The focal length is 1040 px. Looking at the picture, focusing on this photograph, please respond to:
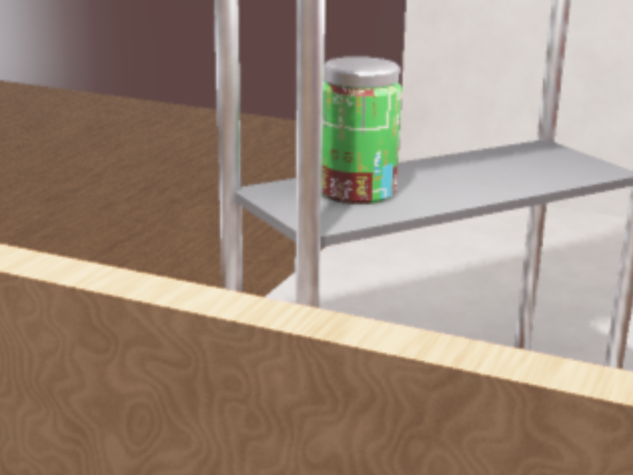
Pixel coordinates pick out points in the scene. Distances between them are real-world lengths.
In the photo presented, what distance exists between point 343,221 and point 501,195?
0.174 meters

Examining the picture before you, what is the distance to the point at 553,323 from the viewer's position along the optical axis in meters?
1.478

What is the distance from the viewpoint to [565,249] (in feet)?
5.746

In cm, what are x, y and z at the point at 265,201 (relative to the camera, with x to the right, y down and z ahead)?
(-4.7, -3.3, 97.2)

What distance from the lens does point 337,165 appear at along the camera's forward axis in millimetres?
954

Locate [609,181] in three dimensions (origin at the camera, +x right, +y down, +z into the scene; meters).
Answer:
(0.296, -0.057, 1.049)

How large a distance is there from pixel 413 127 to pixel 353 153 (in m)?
1.096

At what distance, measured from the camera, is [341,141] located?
945 mm

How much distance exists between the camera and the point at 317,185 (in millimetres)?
858

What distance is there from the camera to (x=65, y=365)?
366 millimetres

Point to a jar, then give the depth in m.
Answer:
[359,129], 0.936 m

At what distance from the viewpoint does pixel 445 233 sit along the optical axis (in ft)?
5.948

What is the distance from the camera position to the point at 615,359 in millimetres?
1137

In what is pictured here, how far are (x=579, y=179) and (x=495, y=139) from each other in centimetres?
91.9
